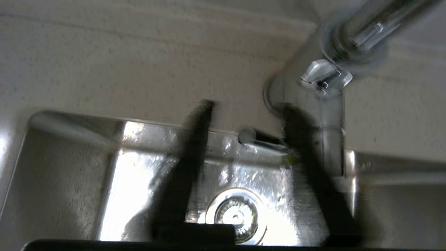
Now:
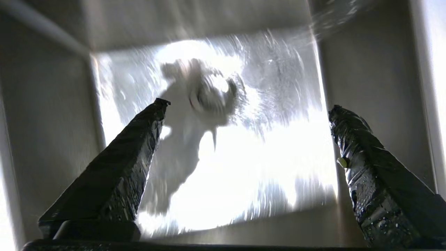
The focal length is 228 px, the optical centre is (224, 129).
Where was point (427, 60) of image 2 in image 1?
out of view
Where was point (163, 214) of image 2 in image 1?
out of view
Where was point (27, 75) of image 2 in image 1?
[48, 186]
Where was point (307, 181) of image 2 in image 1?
out of view
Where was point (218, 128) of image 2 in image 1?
out of view
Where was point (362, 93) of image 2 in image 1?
out of view
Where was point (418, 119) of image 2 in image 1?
out of view
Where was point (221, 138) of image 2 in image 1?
out of view
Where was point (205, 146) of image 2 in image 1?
out of view
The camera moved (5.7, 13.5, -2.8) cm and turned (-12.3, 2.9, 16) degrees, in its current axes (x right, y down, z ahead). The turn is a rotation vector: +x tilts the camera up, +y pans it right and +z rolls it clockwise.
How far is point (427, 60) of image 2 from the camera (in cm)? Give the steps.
Same point in image 1: out of view, so can't triangulate
Depth: about 29.3 cm
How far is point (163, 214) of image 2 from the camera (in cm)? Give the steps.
Same point in image 1: out of view, so can't triangulate
Depth: about 46.5 cm
